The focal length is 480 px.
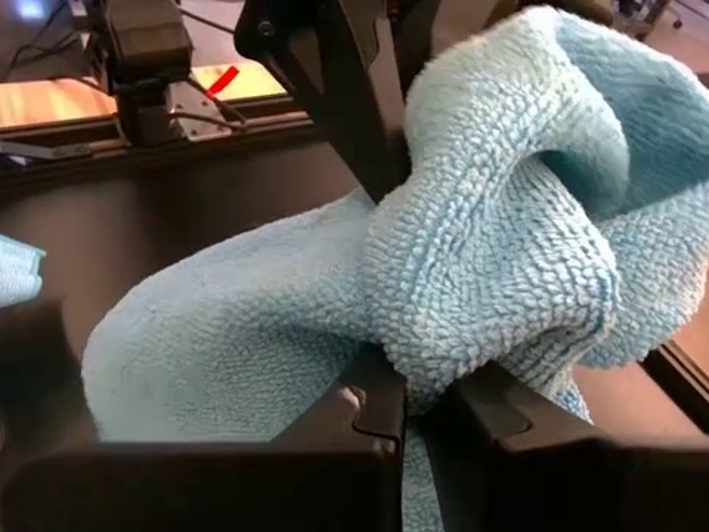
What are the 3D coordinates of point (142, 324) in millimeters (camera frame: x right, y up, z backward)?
(-54, -15, -125)

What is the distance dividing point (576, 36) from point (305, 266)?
0.072 meters

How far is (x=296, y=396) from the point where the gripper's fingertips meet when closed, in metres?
0.030

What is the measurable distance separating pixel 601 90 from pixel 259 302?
0.083 meters

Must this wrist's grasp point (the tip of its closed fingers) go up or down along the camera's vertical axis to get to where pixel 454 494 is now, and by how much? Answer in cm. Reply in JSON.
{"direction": "down", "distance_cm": 1.8}

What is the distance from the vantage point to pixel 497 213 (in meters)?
0.088

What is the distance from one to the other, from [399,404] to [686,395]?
0.513m

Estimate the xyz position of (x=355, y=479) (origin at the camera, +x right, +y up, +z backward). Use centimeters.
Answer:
(0.0, -1.5, -3.4)

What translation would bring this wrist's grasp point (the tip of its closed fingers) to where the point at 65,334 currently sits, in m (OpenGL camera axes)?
(-0.249, -0.037, -0.289)

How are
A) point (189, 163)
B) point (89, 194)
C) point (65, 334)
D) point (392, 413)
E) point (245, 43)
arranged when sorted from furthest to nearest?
point (189, 163) > point (89, 194) > point (65, 334) > point (245, 43) > point (392, 413)

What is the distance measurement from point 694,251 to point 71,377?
41.2 centimetres

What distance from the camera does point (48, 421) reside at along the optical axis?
35.2 centimetres

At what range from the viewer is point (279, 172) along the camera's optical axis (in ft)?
1.892

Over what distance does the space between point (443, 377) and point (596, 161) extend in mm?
51

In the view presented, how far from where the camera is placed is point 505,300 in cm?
8.2

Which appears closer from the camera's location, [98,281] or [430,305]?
[430,305]

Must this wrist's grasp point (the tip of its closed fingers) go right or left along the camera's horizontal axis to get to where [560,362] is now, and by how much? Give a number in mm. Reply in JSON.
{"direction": "right", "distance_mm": 24}

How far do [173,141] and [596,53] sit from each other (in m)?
0.525

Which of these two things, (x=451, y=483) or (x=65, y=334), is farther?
(x=65, y=334)

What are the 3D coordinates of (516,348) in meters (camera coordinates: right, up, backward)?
(0.030, -0.015, -0.088)

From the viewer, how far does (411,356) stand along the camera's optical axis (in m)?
0.080

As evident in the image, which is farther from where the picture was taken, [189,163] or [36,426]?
[189,163]

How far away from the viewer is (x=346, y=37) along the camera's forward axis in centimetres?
12.9

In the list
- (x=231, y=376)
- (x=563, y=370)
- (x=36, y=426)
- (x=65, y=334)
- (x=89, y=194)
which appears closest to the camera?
(x=563, y=370)

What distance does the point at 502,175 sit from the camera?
8.5cm

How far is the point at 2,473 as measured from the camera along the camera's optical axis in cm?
32.6

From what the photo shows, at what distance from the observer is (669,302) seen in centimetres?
9.3
